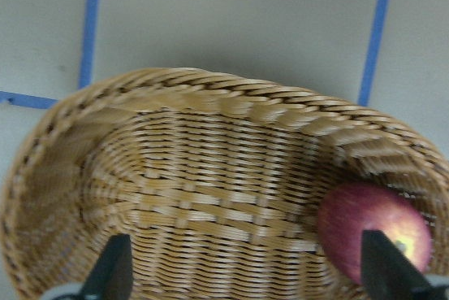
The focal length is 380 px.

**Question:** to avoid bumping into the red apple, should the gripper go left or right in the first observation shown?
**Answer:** left

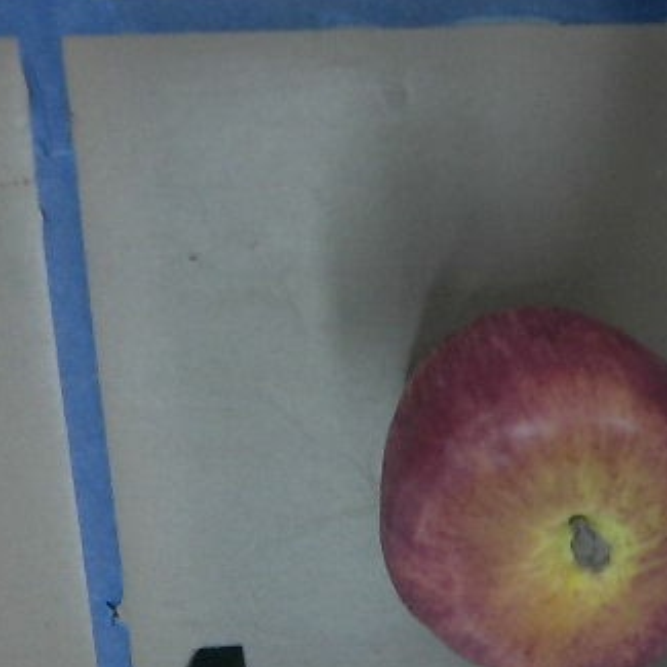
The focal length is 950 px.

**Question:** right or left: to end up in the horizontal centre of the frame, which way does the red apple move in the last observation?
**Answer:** left

